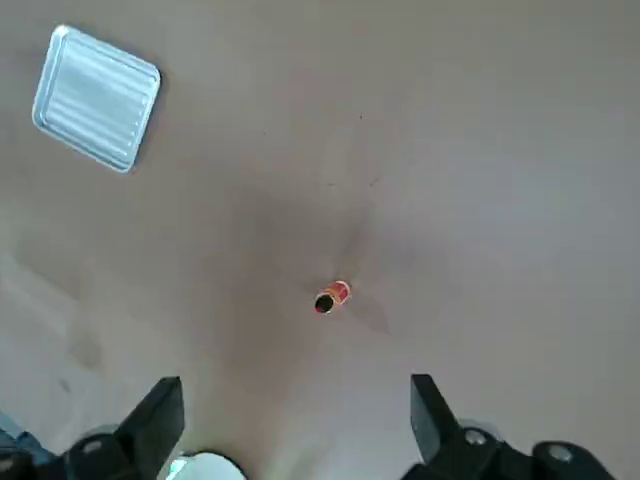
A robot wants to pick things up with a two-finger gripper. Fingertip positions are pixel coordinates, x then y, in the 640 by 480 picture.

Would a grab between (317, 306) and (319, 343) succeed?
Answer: No

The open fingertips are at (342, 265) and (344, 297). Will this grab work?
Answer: No

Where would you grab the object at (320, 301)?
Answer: [[320, 284], [341, 311]]

